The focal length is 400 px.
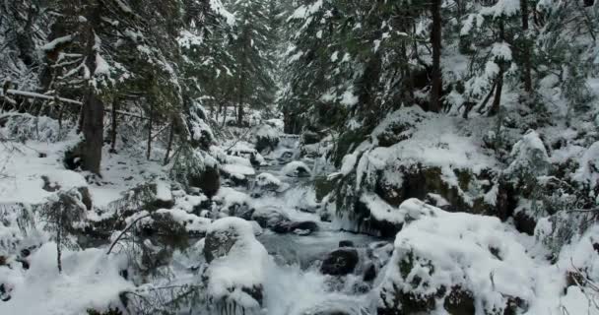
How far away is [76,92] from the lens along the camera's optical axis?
441 inches

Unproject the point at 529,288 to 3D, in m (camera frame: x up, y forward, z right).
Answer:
(-1.96, 6.03, 3.43)

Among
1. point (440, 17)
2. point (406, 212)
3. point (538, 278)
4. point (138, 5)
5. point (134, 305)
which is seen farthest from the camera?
point (440, 17)

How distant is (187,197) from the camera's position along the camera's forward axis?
468 inches

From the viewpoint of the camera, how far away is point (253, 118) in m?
32.7

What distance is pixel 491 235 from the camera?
6.99 metres

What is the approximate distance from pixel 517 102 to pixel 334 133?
6.17m

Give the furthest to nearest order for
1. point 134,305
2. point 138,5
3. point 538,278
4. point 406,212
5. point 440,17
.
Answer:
point 440,17
point 138,5
point 406,212
point 538,278
point 134,305

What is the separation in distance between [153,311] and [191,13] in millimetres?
9424

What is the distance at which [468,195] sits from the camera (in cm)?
990

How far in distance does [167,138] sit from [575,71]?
12463mm

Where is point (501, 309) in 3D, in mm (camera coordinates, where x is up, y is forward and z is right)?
(-2193, 5824, 2917)

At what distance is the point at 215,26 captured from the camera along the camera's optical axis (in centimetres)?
1278

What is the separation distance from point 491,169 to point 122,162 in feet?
33.8

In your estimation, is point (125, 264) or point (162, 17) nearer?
point (125, 264)

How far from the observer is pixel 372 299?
7461mm

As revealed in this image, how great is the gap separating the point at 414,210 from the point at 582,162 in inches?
110

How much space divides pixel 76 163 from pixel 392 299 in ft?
29.1

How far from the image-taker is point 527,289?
19.7ft

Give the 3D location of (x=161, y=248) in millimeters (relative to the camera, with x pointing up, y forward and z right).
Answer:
(-1344, 5961, -2041)

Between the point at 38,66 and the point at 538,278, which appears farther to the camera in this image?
the point at 38,66

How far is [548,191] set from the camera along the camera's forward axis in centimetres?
751
